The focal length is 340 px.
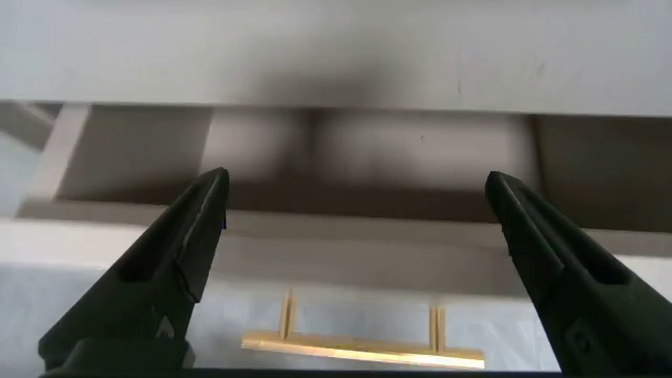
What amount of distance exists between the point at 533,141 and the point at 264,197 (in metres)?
0.250

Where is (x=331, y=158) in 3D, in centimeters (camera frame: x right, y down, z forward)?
(-0.3, -2.8, 32.3)

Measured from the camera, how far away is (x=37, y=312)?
634mm

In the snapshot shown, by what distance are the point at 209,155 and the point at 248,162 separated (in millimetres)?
38

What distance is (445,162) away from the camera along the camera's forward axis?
1.009 ft

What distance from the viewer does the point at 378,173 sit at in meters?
0.312

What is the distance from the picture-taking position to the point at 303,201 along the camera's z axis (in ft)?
1.029

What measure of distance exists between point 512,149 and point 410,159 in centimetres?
9.2

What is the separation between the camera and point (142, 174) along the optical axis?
0.241 meters

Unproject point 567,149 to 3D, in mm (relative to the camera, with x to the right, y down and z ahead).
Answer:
(187, -31, 274)

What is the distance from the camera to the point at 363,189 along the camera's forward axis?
1.020ft

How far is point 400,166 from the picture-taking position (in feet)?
1.019

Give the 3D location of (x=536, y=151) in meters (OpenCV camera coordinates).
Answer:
(0.181, -0.033, 0.307)

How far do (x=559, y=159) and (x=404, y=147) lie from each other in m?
0.126

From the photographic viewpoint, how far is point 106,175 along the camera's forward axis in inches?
8.34

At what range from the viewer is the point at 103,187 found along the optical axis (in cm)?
21.1

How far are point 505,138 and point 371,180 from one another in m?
0.129
